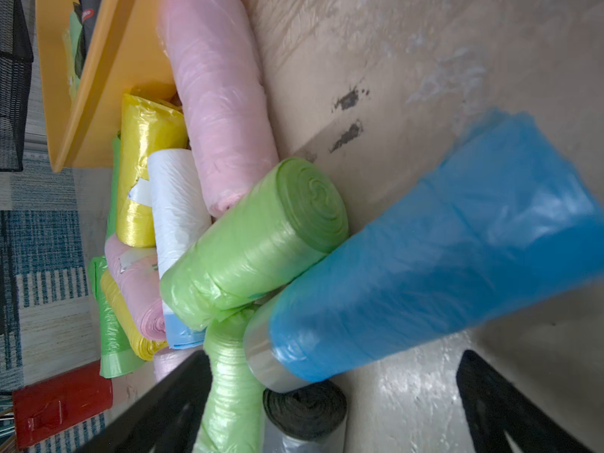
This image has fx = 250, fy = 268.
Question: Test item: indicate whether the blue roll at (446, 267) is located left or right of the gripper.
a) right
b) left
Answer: a) right

